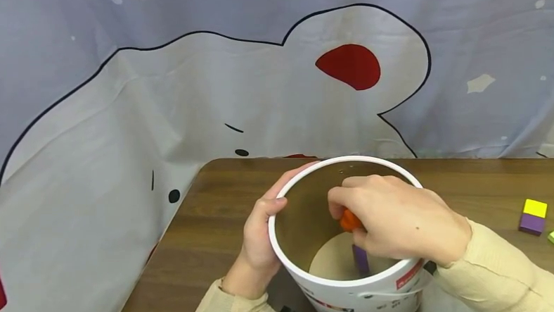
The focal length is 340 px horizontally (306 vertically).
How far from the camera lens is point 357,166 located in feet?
1.433

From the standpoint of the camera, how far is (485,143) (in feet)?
1.931

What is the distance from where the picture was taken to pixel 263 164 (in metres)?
0.777

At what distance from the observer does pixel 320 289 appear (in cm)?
34.8

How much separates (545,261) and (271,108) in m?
0.515

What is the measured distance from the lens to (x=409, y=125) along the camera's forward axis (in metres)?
0.586

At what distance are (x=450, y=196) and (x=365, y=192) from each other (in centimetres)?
32.8

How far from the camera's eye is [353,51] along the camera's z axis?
1.639ft

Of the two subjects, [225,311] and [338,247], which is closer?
[225,311]

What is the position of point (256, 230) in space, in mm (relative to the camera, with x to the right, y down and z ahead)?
(-21, 90, 388)

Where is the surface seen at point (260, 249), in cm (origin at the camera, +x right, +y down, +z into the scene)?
(-1.7, 11.4, 39.3)

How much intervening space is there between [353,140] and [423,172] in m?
0.152

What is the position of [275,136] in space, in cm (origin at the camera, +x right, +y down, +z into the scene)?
(-0.2, -4.3, 71.1)

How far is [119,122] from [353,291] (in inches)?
18.41

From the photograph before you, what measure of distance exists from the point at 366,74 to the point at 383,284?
1.129 feet

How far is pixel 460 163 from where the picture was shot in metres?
0.628

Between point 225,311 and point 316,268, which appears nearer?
point 225,311

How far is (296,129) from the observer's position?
67.7 cm

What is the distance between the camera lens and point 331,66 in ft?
1.736

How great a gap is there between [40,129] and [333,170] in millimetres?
399
